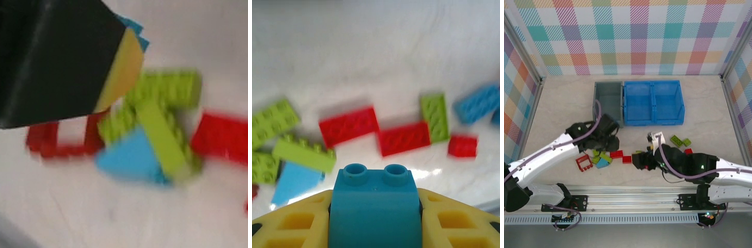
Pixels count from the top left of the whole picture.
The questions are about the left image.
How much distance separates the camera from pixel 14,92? 0.164 m
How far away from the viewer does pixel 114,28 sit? 0.176 m
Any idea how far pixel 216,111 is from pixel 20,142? 0.201 m
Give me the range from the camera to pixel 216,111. 0.374 m
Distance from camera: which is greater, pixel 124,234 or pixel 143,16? pixel 143,16
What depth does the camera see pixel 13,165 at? 0.462 m
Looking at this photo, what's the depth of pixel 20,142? 0.471 m
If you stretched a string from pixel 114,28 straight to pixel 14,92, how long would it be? 0.044 m
